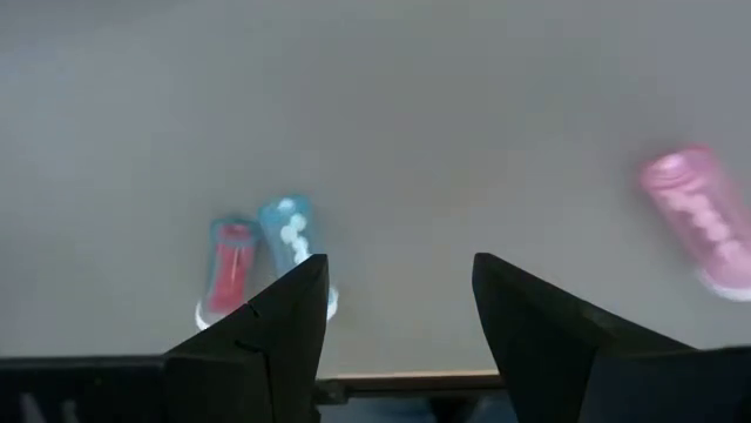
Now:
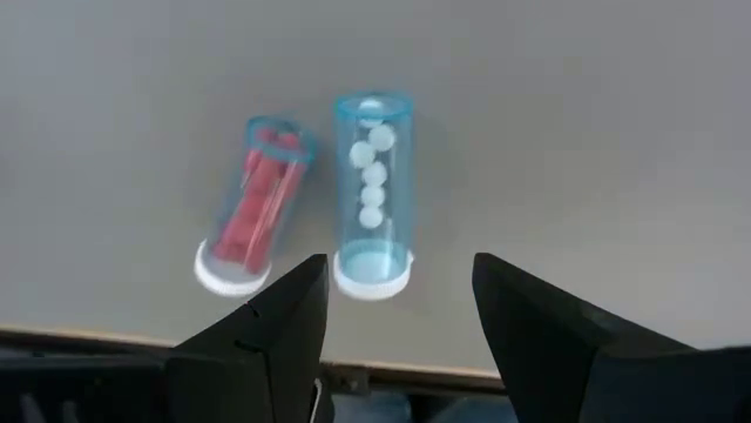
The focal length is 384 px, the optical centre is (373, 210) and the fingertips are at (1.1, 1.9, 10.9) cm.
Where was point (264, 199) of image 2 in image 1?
[231, 270]
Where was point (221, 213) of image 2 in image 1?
[204, 283]
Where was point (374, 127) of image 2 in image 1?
[292, 215]
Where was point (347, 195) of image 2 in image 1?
[284, 261]
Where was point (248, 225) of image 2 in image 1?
[225, 287]
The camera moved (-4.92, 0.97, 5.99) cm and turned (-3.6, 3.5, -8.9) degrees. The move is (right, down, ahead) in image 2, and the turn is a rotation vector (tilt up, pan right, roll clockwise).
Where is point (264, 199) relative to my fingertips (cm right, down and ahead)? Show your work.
Same point in image 1: (231, 270)
Lens distortion: small
Without the rotation = (231, 270) rotated by (3.6, -3.5, 8.9) degrees = (199, 222)
Shift in x = 199 - 264 = -65 px
Pixels from centre = 199 - 373 = -174 px
Depth = (focal length * move right - pixels from centre * move ahead) / shift = (384 * (-4.92) - (-174) * 5.99) / (-65) = (-1889.28 - (-1042.26)) / (-65) = -847.02 / (-65) = 13.0 cm
Right of the camera = (x - centre x) * depth / focal length = (264 - 373) * 13.0 / 384 = -3.7 cm
Down from the camera = (y - centre y) * depth / focal length = (199 - 210) * 13.0 / 384 = -0.4 cm
Offset = (right, down, depth) - fingertips = (-3.7, -0.4, 13.0) - (1.1, 1.9, 10.9) = (-4.8, -2.3, 2.1) cm
Between the fingers? no
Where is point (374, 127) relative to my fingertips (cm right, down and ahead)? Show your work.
Same point in image 1: (292, 215)
Lens distortion: small
Without the rotation = (292, 215) rotated by (3.6, -3.5, 8.9) degrees = (269, 176)
Shift in x = 269 - 374 = -105 px
Pixels from centre = 269 - 373 = -104 px
Depth = (focal length * move right - pixels from centre * move ahead) / shift = (384 * (-4.92) - (-104) * 5.99) / (-105) = (-1889.28 - (-622.96)) / (-105) = -1266.32 / (-105) = 12.1 cm
Right of the camera = (x - centre x) * depth / focal length = (374 - 373) * 12.1 / 384 = 0.0 cm
Down from the camera = (y - centre y) * depth / focal length = (127 - 210) * 12.1 / 384 = -2.6 cm
Offset = (right, down, depth) - fingertips = (0.0, -2.6, 12.1) - (1.1, 1.9, 10.9) = (-1.1, -4.5, 1.2) cm
Between the fingers? no
